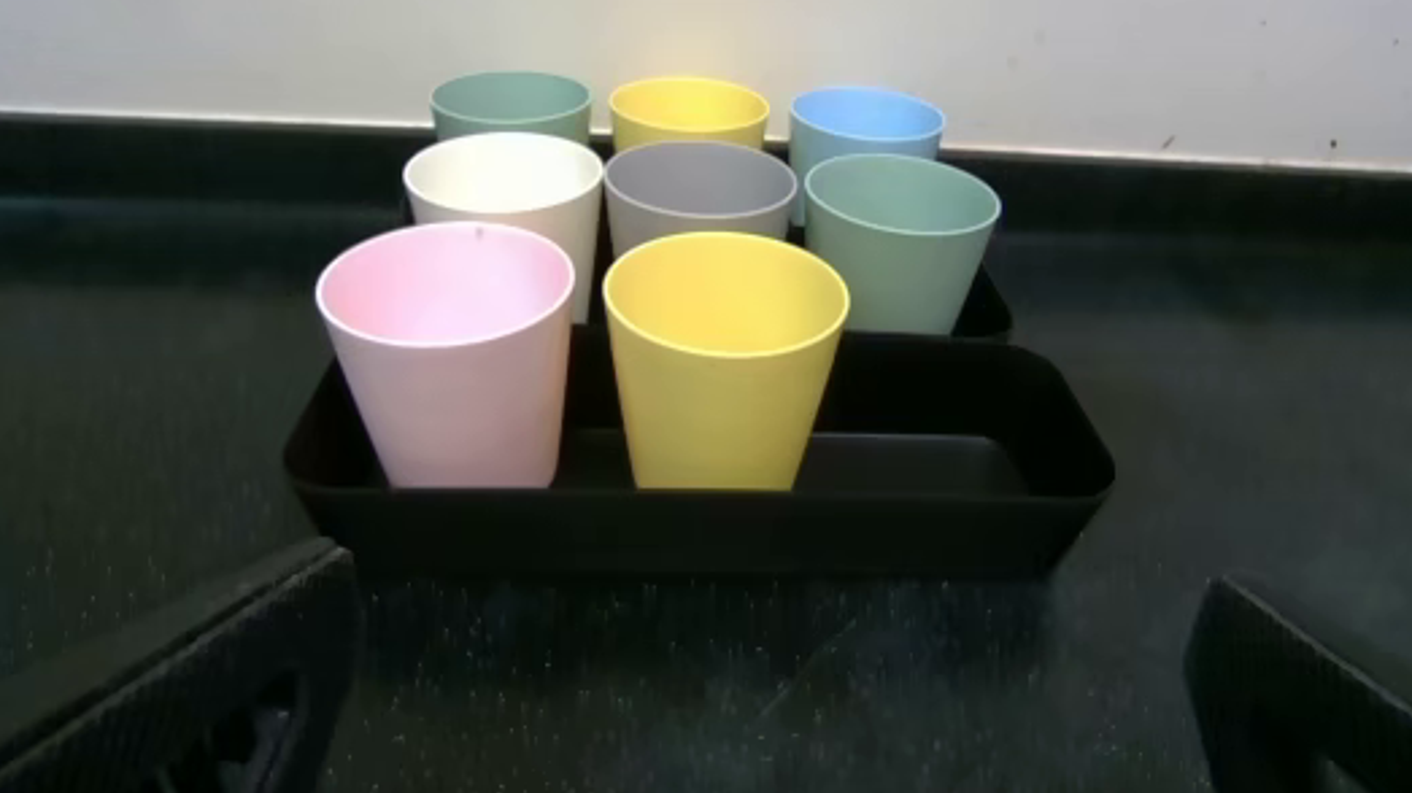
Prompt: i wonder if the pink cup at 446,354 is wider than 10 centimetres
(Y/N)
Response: N

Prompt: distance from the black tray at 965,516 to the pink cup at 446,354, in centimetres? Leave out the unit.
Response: 16.2

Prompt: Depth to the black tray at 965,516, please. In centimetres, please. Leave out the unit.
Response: 27.2

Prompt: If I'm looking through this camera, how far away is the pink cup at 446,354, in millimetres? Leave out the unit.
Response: 236

